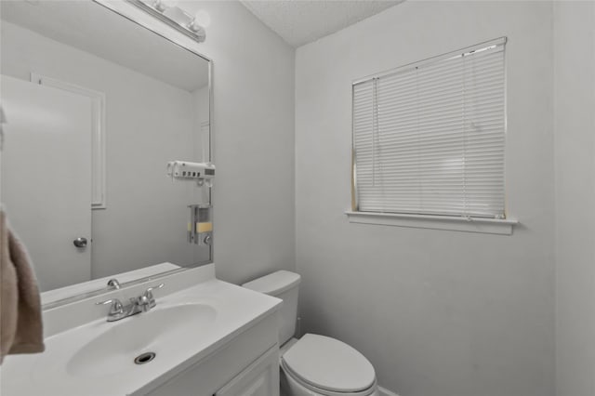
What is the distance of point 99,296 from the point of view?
2.93 ft

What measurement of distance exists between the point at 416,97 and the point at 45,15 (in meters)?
1.58

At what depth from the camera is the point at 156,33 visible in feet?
3.56

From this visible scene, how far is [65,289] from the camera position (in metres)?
0.85

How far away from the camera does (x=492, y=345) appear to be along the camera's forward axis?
1.21m

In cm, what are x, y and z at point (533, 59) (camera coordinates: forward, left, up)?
(110, -102, 60)

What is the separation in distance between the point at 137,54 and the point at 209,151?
478 mm

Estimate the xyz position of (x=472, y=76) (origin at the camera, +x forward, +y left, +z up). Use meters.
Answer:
(1.24, -0.85, 0.59)

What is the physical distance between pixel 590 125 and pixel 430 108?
0.69 m

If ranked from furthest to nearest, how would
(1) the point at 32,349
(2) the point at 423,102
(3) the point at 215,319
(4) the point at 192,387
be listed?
(2) the point at 423,102
(3) the point at 215,319
(4) the point at 192,387
(1) the point at 32,349

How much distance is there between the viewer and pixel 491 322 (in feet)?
3.99

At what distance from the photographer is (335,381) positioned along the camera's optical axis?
1088 mm

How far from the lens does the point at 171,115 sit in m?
1.15

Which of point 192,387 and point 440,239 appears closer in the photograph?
point 192,387

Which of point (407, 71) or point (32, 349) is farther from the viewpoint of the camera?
point (407, 71)

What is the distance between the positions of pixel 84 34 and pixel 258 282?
1297 mm

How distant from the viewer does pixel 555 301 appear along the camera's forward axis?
108 centimetres

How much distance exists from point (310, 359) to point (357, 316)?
1.59 ft

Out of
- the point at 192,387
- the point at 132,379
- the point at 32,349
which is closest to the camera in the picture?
the point at 32,349

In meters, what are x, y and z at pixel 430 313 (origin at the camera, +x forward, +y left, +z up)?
(1.37, -0.72, -0.62)

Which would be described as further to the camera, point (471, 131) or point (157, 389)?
point (471, 131)

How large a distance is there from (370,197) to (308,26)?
1149 millimetres

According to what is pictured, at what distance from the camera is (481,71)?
1216 mm
